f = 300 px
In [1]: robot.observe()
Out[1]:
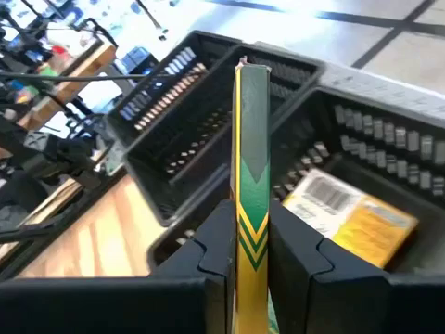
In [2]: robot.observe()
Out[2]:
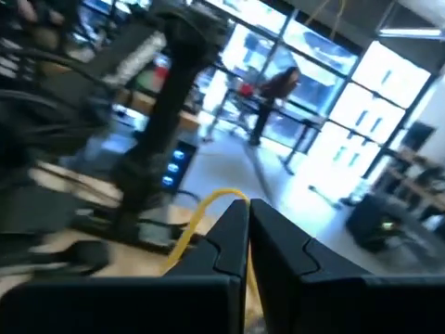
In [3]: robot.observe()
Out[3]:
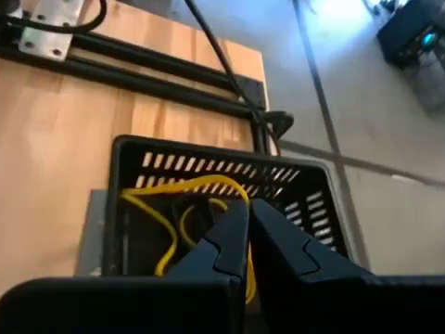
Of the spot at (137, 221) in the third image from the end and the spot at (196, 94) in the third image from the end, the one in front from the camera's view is the spot at (196, 94) in the third image from the end.
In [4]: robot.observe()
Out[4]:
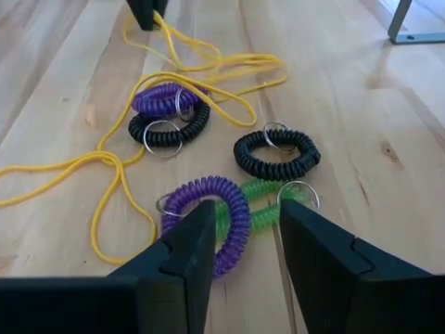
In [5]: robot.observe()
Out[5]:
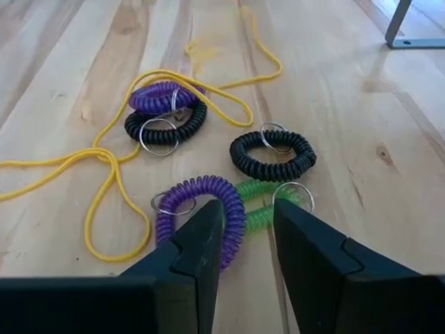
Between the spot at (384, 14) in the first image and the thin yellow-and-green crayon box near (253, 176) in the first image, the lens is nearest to the thin yellow-and-green crayon box near (253, 176) in the first image.
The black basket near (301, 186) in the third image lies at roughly 23.8 cm from the camera.
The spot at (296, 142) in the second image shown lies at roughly 446.9 cm from the camera.
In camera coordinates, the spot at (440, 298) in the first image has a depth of 3.5 cm.
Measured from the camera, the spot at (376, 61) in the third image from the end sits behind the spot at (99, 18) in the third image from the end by 250.4 cm.
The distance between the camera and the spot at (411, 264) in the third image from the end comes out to 173.6 cm.
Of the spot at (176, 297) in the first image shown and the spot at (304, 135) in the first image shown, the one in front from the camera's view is the spot at (176, 297) in the first image shown.
